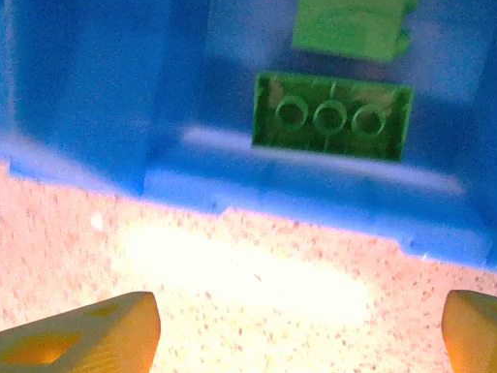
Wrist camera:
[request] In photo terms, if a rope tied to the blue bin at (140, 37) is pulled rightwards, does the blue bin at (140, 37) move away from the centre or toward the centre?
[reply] toward the centre
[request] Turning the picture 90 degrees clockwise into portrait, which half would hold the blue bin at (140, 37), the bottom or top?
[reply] top
